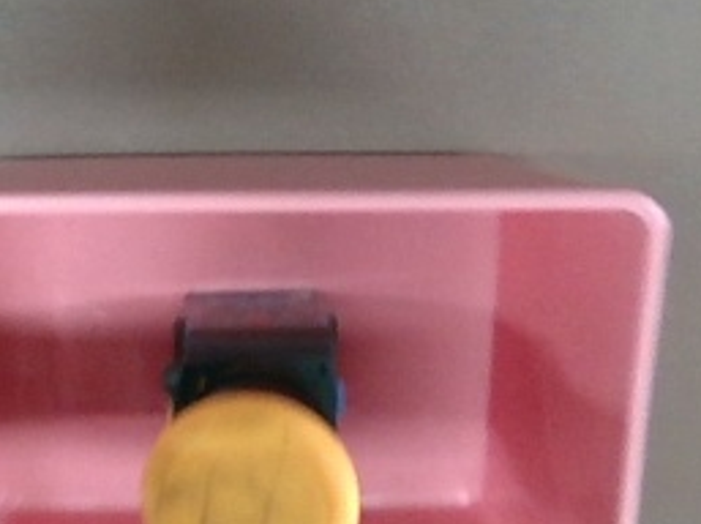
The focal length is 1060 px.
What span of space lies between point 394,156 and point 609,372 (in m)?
0.072

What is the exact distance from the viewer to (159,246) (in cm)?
25.5

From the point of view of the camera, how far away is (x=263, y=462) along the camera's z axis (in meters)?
0.188

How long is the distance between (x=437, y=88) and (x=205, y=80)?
2.19 inches

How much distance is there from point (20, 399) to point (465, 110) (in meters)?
0.132

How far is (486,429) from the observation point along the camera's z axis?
28.4cm

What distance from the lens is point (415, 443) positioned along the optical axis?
282 mm

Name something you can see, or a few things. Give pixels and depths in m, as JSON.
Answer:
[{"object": "yellow button", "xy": [249, 489], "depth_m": 0.189}, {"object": "pink tub", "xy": [555, 358], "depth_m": 0.243}]

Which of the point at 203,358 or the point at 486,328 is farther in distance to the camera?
the point at 486,328

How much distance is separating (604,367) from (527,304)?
0.038 meters

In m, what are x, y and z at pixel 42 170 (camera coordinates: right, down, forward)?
(-0.067, -0.020, 0.224)

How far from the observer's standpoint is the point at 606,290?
8.50 inches

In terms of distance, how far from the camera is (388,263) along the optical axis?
10.46 inches

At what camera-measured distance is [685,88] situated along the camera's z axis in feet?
0.879

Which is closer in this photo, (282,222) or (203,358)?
(203,358)

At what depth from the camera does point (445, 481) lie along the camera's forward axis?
0.287 metres

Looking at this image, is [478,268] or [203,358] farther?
[478,268]

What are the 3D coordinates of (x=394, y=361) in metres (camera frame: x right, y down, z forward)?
(0.010, 0.025, 0.275)
